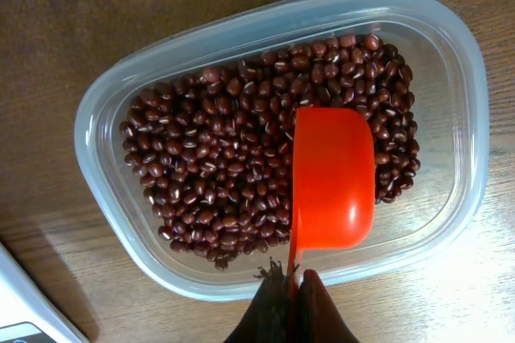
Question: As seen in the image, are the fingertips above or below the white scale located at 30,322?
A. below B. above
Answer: B. above

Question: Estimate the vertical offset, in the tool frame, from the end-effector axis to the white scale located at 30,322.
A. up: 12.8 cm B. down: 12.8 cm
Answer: B. down: 12.8 cm

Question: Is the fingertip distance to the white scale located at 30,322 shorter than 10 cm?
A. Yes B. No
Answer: B. No

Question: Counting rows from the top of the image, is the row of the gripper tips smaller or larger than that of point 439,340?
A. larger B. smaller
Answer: B. smaller

